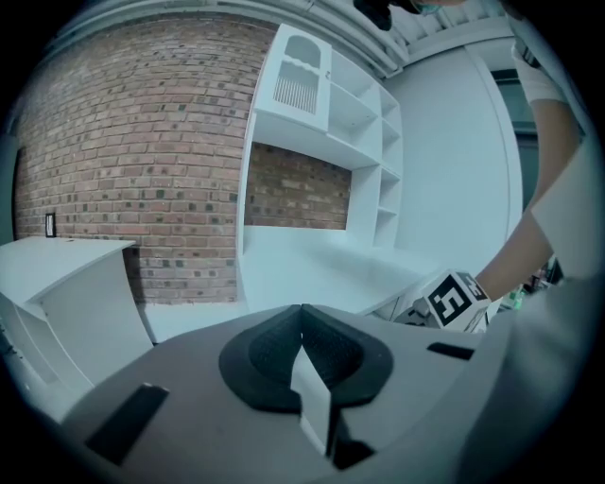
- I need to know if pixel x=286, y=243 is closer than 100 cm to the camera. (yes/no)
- Yes.
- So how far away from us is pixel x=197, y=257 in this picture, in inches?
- 25.9 in.
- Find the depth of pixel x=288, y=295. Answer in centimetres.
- 25.4 cm.
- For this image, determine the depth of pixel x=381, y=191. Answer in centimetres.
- 97.7 cm.
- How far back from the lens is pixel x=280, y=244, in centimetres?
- 70.4 cm.
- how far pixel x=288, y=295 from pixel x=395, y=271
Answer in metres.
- 0.407 m.
